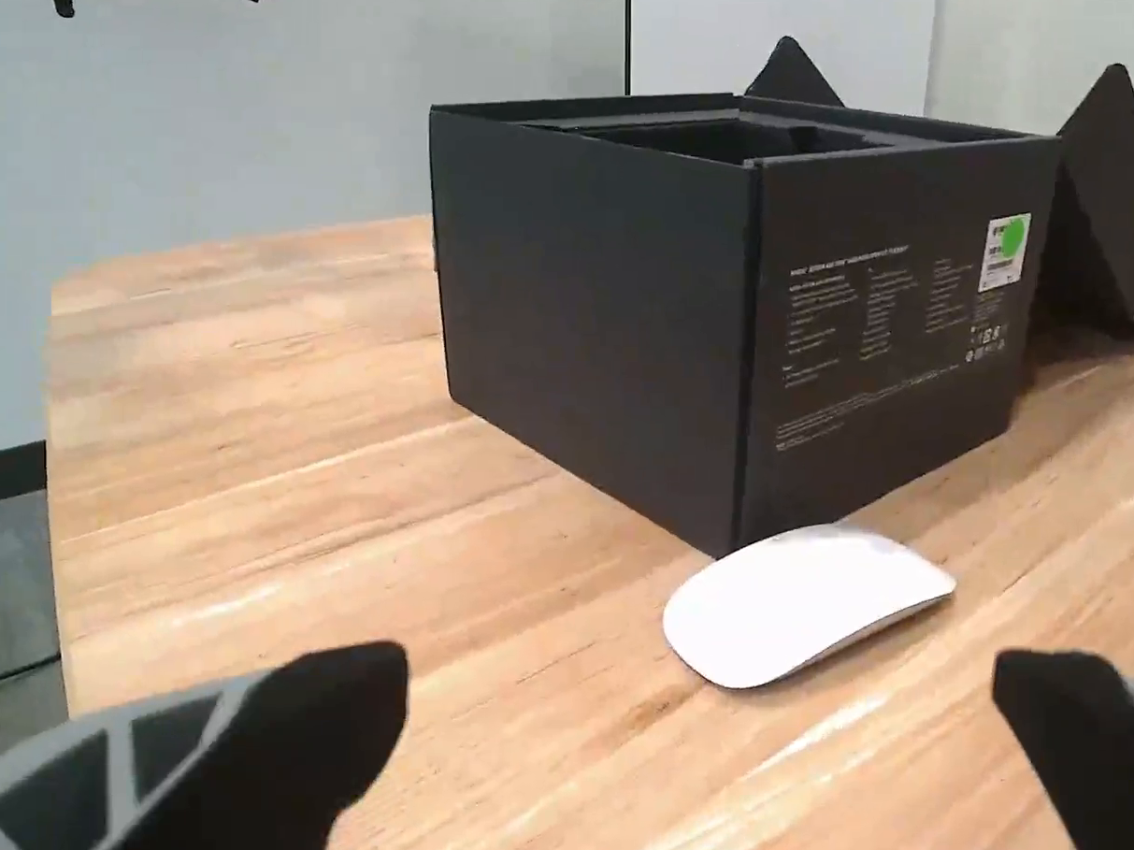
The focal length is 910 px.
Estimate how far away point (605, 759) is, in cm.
25.8
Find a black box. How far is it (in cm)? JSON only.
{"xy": [747, 309], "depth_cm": 30.7}
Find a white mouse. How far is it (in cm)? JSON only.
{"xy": [788, 599], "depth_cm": 30.7}
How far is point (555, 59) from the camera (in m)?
2.342
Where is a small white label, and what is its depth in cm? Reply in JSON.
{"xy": [1004, 238], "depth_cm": 40.9}
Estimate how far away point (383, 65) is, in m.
2.088
